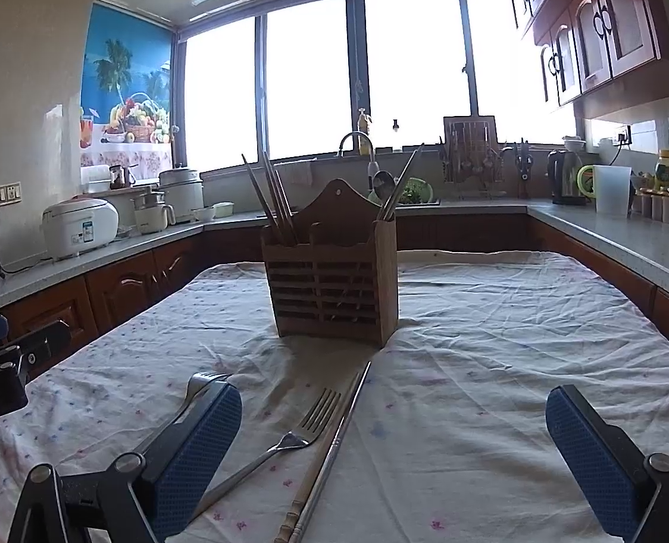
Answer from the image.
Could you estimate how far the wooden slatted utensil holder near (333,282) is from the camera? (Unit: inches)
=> Around 16.0 in.
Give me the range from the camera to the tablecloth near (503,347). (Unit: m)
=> 0.352 m or so.
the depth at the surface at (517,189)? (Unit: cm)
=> Its depth is about 158.0 cm.
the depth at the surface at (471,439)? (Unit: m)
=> Roughly 0.228 m from the viewpoint.
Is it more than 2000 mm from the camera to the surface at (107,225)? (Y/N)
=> N
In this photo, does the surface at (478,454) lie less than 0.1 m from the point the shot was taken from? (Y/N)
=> N
